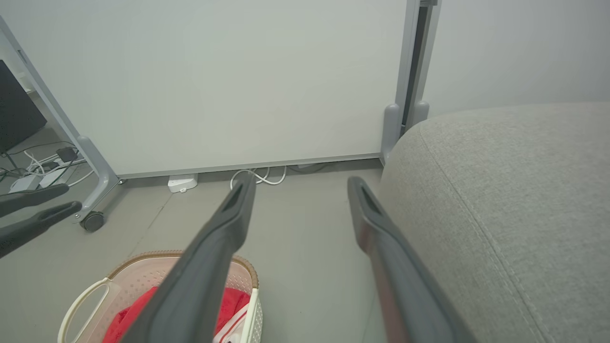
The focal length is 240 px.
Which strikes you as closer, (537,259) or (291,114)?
(537,259)

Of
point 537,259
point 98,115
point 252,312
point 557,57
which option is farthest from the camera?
point 98,115

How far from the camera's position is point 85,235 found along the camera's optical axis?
2.328 ft

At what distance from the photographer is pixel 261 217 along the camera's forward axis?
69.1 cm

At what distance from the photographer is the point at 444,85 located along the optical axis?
609 millimetres

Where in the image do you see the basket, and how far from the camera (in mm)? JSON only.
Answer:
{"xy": [142, 261], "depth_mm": 438}

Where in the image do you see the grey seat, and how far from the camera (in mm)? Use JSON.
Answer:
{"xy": [501, 191], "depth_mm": 218}

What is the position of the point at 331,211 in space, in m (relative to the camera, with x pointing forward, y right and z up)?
(0.682, 0.084, -0.123)

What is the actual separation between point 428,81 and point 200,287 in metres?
0.701

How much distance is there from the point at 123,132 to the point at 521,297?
0.924 metres

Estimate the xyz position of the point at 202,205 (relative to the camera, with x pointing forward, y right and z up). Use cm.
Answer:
(76.0, -33.0, -11.7)

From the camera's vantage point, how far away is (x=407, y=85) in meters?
0.613

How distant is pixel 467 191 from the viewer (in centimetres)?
23.8

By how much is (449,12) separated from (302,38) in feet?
1.092

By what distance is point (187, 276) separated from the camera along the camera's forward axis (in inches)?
2.41

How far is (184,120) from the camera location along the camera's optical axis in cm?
67.9

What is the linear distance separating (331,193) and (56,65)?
33.03 inches

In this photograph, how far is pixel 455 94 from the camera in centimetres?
62.1

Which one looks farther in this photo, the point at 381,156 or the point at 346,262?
the point at 381,156
